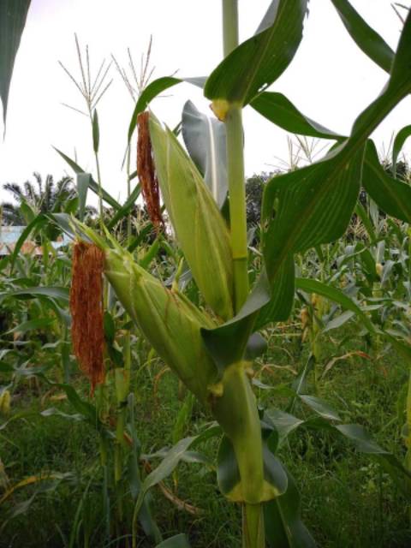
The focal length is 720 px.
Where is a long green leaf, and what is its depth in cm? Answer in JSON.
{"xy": [288, 116], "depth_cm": 83.7}
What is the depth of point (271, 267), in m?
0.744
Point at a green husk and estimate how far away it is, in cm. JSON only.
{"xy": [194, 219], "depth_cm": 75.7}
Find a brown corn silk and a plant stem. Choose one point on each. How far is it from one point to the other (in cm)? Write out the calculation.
Brown corn silk: at (87, 310), depth ~ 76.4 cm
Plant stem: at (237, 203), depth ~ 76.5 cm
Gap across the image ~ 19.4 cm
Depth gap = 76.5 - 76.4 = 0.1 cm
Total distance = sqrt(gap across the image**2 + depth gap**2) = sqrt(19.4**2 + 0.1**2) = 19.4 cm
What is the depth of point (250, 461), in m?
0.762
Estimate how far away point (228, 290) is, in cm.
76.6
